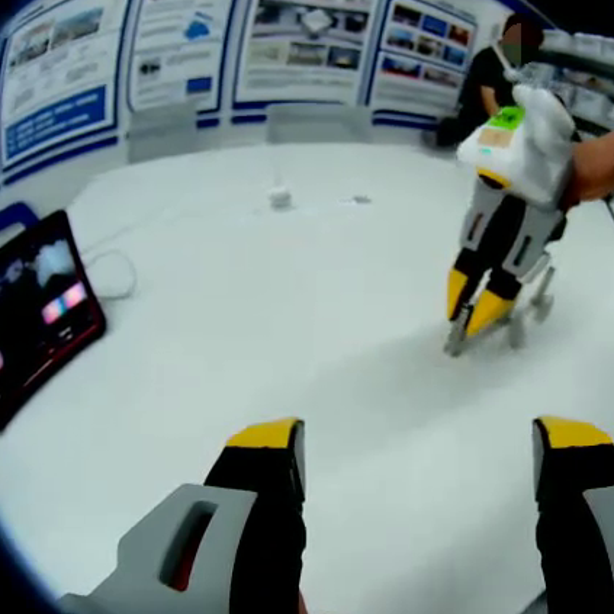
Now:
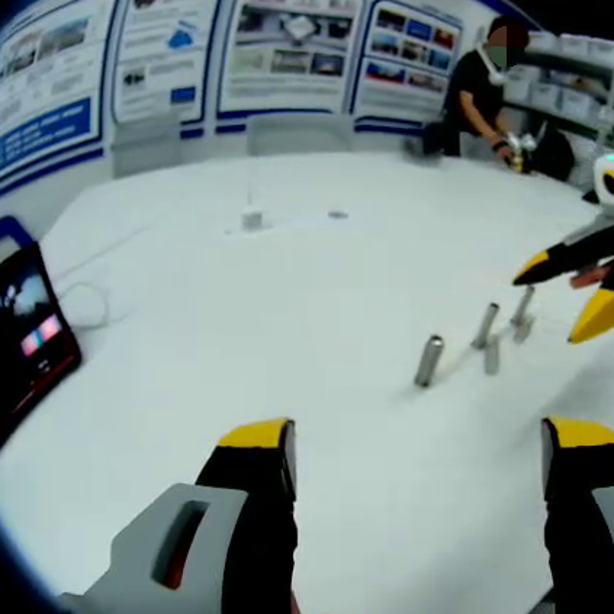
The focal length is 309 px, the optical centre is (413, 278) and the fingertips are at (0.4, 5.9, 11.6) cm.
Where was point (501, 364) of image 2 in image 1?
[523, 341]
